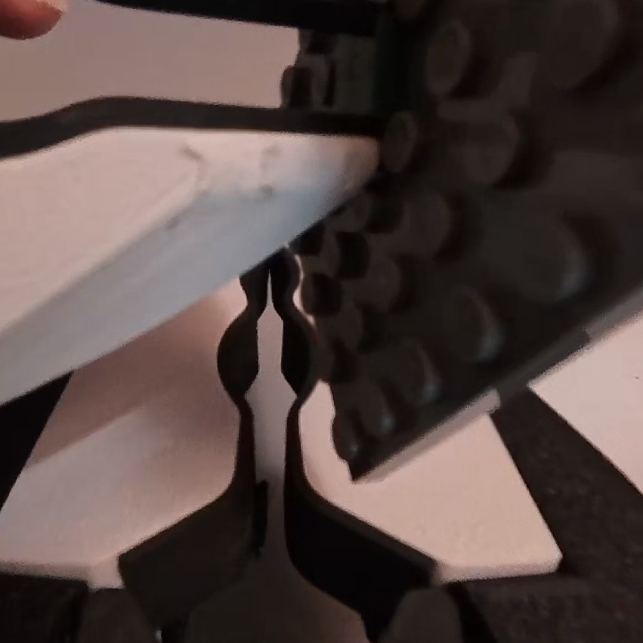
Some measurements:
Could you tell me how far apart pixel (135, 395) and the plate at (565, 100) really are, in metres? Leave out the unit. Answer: 0.067
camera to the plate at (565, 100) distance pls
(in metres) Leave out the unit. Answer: 0.033
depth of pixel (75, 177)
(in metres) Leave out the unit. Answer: 0.035
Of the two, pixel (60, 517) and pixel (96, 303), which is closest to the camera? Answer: pixel (96, 303)
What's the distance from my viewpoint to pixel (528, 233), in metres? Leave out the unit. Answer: 0.036
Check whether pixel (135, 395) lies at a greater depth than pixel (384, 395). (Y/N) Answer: Y
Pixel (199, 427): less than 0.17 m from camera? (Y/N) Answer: Y
